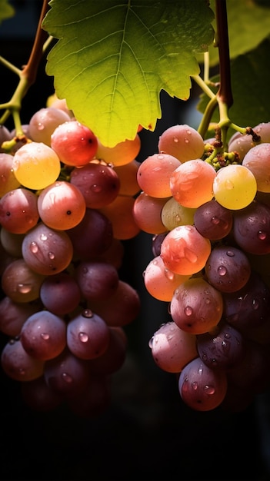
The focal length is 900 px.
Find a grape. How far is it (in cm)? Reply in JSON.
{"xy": [196, 306], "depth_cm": 33.4}
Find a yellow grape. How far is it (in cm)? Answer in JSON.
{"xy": [36, 165], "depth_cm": 36.5}
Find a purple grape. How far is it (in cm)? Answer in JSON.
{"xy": [221, 347], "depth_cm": 34.0}
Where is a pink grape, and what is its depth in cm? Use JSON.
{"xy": [201, 386], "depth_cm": 34.4}
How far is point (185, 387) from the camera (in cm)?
34.9
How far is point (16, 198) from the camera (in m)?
0.37
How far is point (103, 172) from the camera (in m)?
0.38
